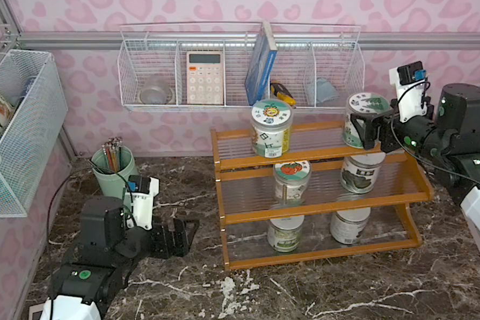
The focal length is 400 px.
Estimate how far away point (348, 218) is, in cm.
94.3
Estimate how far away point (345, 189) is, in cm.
94.4
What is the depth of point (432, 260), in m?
0.995
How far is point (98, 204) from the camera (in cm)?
60.6
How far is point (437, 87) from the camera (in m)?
1.105
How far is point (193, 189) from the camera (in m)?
1.153
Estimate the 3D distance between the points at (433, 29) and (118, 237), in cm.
87.9
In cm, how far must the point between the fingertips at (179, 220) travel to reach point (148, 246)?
12.0
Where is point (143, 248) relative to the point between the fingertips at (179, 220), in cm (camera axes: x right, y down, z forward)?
-4.0, 3.6, -12.0
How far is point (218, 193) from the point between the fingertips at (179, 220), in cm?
14.8
